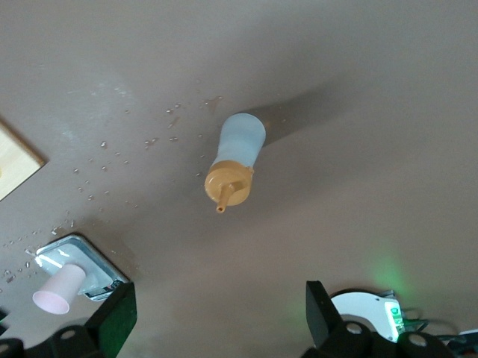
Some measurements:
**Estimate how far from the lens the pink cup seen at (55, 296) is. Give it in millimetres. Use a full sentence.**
The pink cup seen at (55, 296) sits 581 millimetres from the camera.

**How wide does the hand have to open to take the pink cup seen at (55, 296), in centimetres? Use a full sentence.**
The estimated width of the pink cup seen at (55, 296) is 6.6 centimetres.

